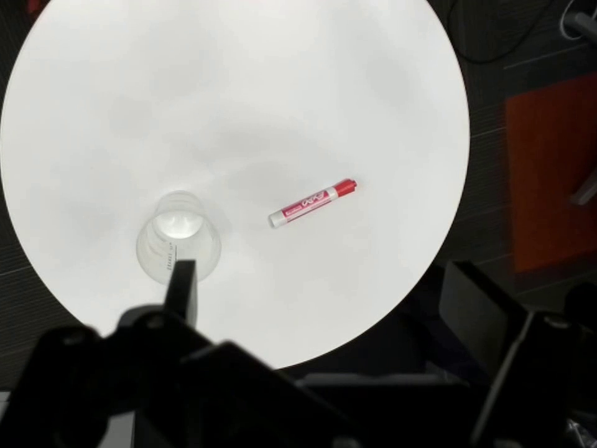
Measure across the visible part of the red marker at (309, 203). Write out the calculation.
True size ≈ 12.0 cm
Endpoints: (270, 222), (355, 182)
Size in pixels = √((355 - 270)² + (222 - 182)²) = 94 px
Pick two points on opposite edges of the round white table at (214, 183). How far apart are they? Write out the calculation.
True size ≈ 59.4 cm
Endpoints: (2, 183), (463, 183)
Size in pixels = 463 - 2 = 461 px
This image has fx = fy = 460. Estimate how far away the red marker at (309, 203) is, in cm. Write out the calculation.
Depth = focal length · true size / size in pixels = 460 · 12.0 / 94 = 58.7 cm
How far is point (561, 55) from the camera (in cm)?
132.1
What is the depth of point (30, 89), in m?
0.522
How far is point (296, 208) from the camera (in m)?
0.585
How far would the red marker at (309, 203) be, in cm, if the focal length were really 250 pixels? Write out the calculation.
Depth = focal length · true size / size in pixels = 250 · 12.0 / 94 = 31.9 cm
